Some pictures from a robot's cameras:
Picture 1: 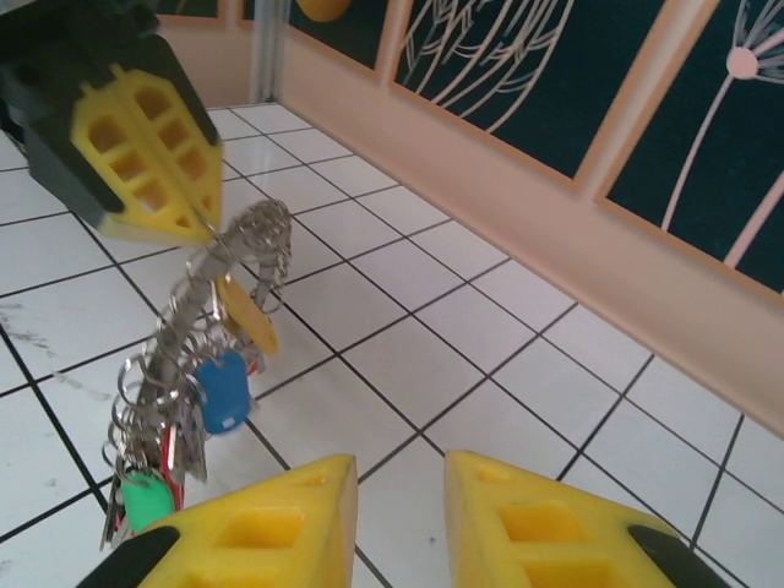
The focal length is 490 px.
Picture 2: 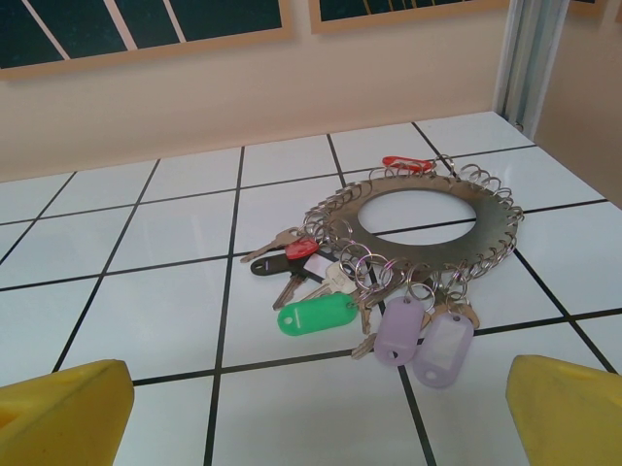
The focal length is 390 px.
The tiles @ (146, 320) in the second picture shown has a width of 3.7 inches.
